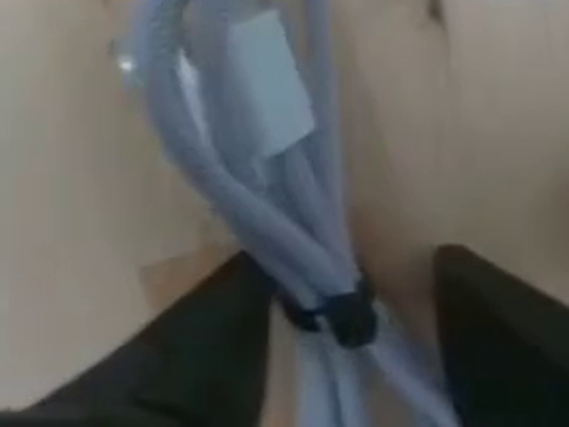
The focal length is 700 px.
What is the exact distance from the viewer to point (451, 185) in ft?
0.320

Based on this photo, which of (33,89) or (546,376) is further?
(33,89)

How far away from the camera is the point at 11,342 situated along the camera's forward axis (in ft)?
0.350

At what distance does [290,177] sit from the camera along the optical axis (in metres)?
0.088

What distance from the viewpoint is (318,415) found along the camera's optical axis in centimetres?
10.0

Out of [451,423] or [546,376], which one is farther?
[451,423]

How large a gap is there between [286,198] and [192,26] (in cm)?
2.4

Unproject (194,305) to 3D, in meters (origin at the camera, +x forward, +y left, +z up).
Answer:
(0.084, 0.011, -0.011)

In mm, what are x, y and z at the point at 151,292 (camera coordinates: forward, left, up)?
(103, 19, -11)

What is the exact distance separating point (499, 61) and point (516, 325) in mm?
36

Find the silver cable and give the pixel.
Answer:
(245, 127)

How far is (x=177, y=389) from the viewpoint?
0.210ft

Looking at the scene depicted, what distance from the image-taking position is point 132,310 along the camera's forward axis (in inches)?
4.11

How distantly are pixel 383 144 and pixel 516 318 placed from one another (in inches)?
1.16

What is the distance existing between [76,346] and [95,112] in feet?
0.117

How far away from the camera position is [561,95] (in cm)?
9.4

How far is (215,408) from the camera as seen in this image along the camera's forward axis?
67 millimetres

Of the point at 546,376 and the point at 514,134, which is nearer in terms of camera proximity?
the point at 546,376
